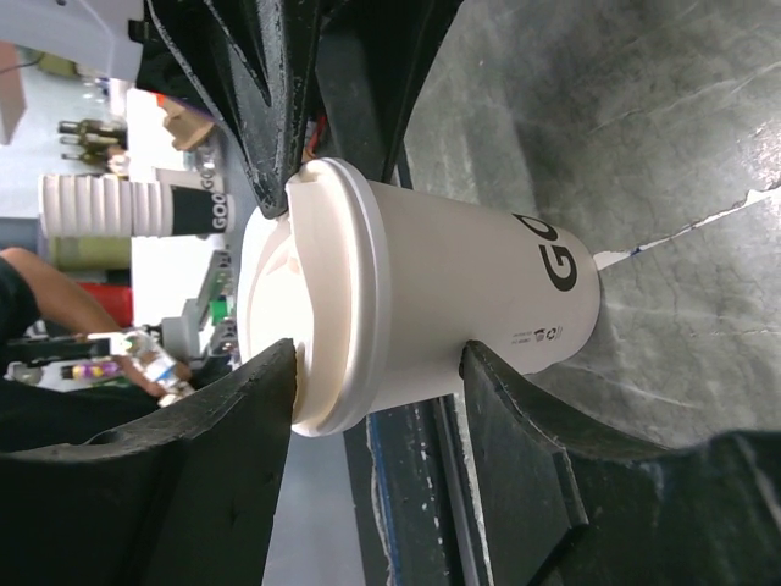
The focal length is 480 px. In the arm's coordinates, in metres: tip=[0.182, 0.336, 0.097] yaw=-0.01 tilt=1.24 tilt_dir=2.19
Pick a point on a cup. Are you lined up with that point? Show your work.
Cup: at (381, 277)
Where the gripper would land if it went straight down: (570, 336)
Error right in the picture ≈ 0.025 m (as if seen from straight overhead; perspective puts the point's pixel left of the landing spot)
Error up in the picture ≈ 0.022 m
Picture right, in the arm's axes = (cos(yaw), sin(yaw)) = (cos(-0.01), sin(-0.01)) = (1.000, -0.010)
Picture up, in the arm's axes = (-sin(yaw), cos(yaw)) = (0.010, 1.000)
Move = error right × picture right + error up × picture up = 0.025 × (1.000, -0.010) + 0.022 × (0.010, 1.000) = (0.025, 0.022) m
Goal = tip + move = (0.182, 0.336) + (0.025, 0.022) = (0.207, 0.358) m
Length of the move = √(0.025² + 0.022²) = 0.033 m
Lined up (within 0.02 m)? 0.033 ≥ 0.02, so no
